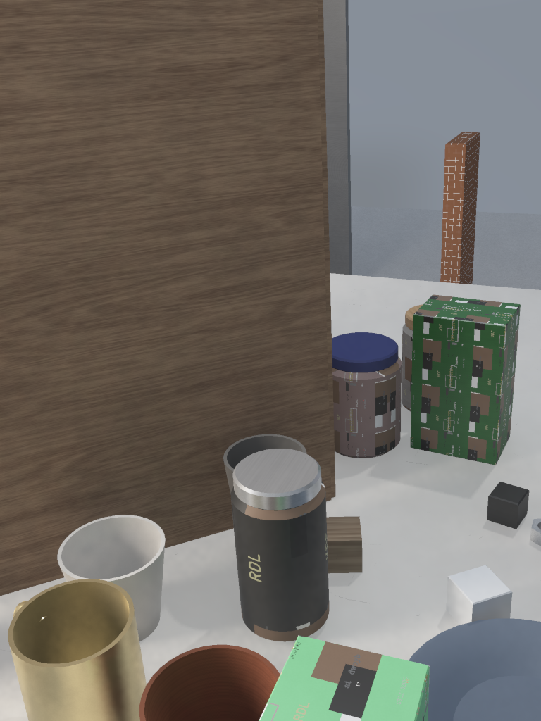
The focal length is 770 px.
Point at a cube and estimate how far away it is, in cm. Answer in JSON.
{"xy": [344, 544], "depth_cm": 67.0}
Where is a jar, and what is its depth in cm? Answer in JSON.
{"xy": [281, 543], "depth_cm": 56.6}
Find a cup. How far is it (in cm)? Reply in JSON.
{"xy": [119, 557], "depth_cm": 65.7}
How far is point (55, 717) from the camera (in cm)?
47.1
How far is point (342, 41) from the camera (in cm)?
321.7
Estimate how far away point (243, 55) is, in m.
0.592
